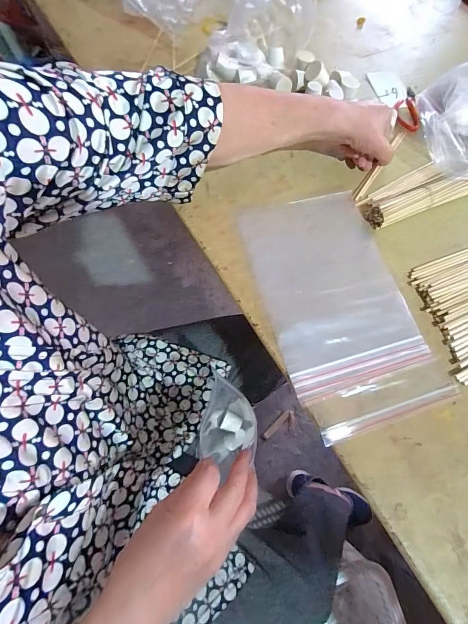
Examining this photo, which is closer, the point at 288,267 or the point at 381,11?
the point at 288,267

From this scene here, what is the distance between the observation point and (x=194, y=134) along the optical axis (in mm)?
295

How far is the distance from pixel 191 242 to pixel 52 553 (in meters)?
1.10

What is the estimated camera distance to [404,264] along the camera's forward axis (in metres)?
0.36

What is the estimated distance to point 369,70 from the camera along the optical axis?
1.678 feet

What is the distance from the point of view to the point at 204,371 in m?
0.53

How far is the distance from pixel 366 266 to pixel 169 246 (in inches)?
40.25

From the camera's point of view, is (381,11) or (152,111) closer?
(152,111)

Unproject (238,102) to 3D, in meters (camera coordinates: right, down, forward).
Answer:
(0.007, -0.208, 0.297)

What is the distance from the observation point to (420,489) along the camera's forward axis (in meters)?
0.28

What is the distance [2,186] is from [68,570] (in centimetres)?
29.8

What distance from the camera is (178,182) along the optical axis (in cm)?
34.1

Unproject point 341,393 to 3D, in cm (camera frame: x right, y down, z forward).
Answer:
(11.4, 8.3, 31.2)

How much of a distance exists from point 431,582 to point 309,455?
0.75 metres

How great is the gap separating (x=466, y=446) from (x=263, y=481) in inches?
29.83

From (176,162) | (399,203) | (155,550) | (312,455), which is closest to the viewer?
(155,550)

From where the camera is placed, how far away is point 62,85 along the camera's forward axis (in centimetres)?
23.7

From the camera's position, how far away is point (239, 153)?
344 mm

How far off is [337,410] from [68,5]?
0.79 m

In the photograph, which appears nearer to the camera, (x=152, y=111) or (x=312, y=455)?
(x=152, y=111)

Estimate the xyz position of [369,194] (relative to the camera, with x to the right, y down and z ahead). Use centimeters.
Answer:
(19.3, -16.6, 40.2)

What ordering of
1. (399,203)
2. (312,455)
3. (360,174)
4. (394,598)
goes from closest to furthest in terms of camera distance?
(399,203), (360,174), (394,598), (312,455)

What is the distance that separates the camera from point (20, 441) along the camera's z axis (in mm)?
256
